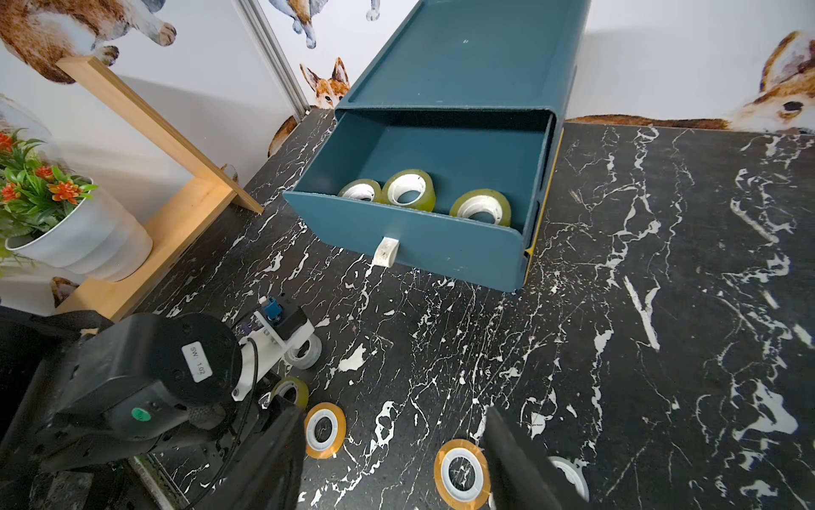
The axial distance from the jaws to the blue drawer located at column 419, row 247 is 13 cm.
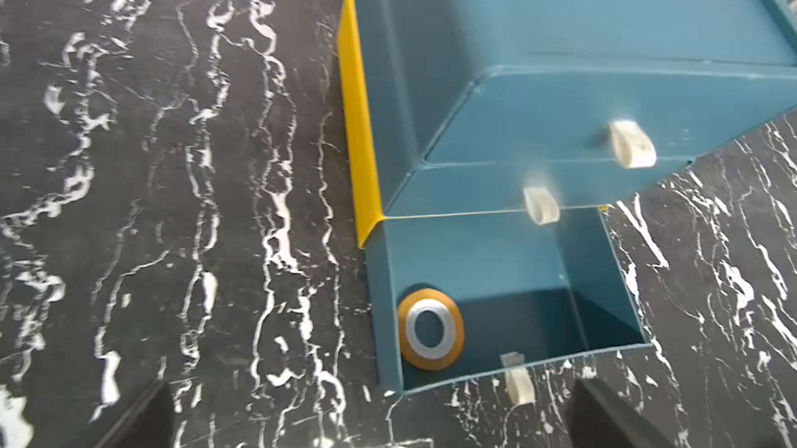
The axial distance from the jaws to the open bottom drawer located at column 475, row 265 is 22 cm.
